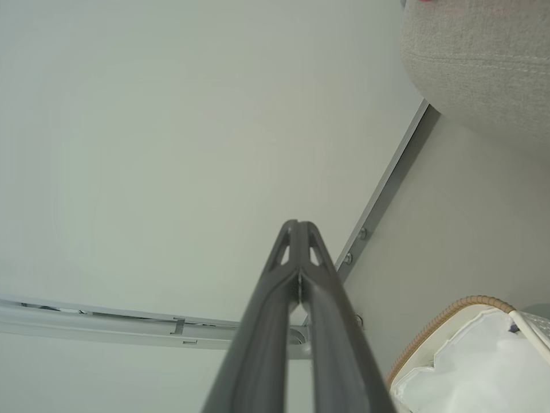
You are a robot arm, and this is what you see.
Depth to the spot at pixel x=208, y=112, please. Answer in cm. Number only. 59.9
Work out how far the spot at pixel x=233, y=41 is from the spot at pixel x=208, y=112. Answer in cm. Number only. 14.7
Farther one, the spot at pixel x=263, y=225 or the spot at pixel x=475, y=349? spot at pixel x=263, y=225
Give the depth of the spot at pixel x=143, y=116 relative to the camera. Answer in cm. Number only. 58.7
is the spot at pixel x=373, y=179 further away than 120cm from cam
Write 1 for yes and 0 for no. 0
What distance separates the spot at pixel x=233, y=41 from the camera (cm)? Number only. 53.7
What's the distance from my viewpoint to the spot at pixel x=368, y=223 (cm)? Number only. 85.7
For the log: distance between the spot at pixel x=373, y=179 and the spot at pixel x=143, y=116 (cm)? Number only. 55.7
